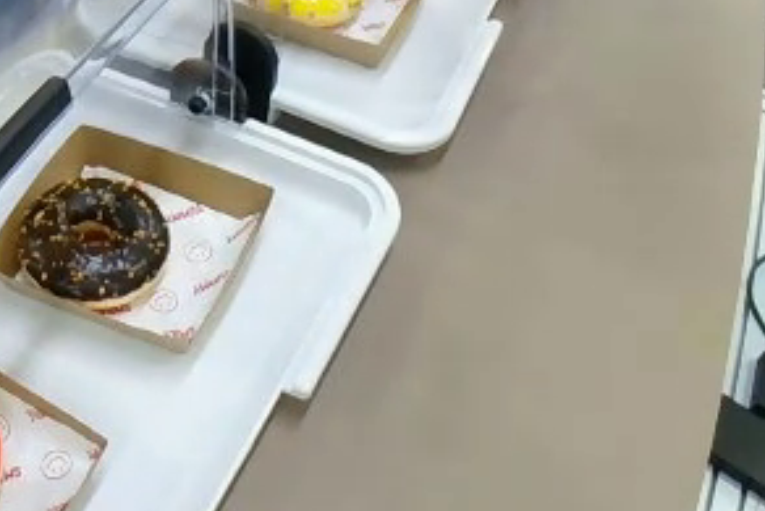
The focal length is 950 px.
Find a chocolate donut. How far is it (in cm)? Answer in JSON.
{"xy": [93, 237], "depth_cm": 57.4}
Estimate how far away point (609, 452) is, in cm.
55.4
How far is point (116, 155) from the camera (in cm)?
61.9
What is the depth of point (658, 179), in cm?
68.2
